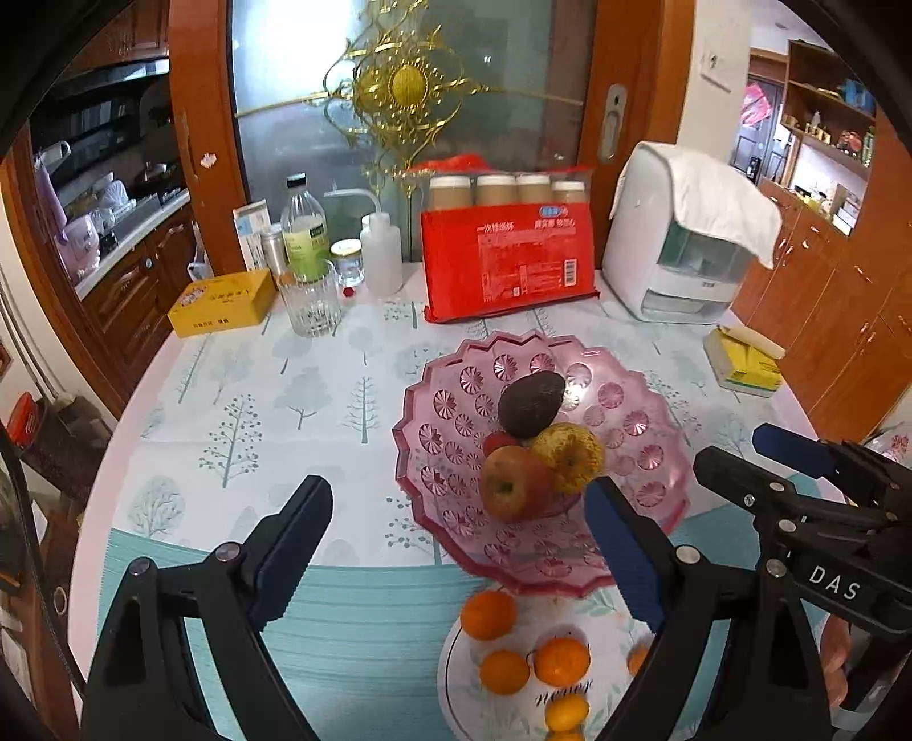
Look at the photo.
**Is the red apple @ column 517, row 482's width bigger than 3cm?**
Yes.

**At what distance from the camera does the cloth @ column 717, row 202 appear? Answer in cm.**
From where the picture was taken, the cloth @ column 717, row 202 is about 34.2cm away.

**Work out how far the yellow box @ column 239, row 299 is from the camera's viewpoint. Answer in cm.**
The depth of the yellow box @ column 239, row 299 is 45.3cm.

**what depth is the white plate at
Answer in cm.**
The image puts the white plate at a depth of 24.1cm.

